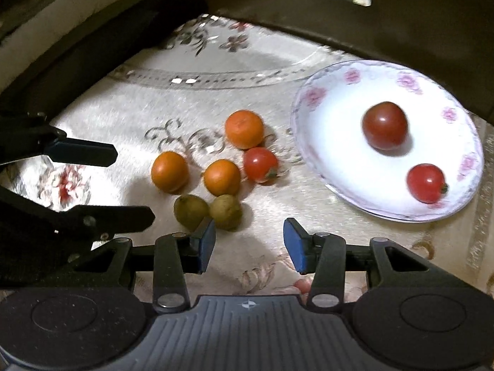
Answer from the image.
Q1. For a person standing opposite the camera and facing it, which side of the brown-green fruit at (226, 209) is the small red tomato at (426, 184) on from their point of view, right or left?
A1. left

Q2. Should a rope on the white floral-rimmed plate at (330, 105) be pulled rightwards to centre it in the frame?
A2. no

Q3. If a scanner swept across the photo starting from its left edge, which would it reach first, the small red tomato at (426, 184) or the brown-green fruit at (226, 209)?
A3. the brown-green fruit

Q4. If you stood opposite the camera facing the lens, which side is the dark tomato at (385, 123) on, right or left?
A4. left

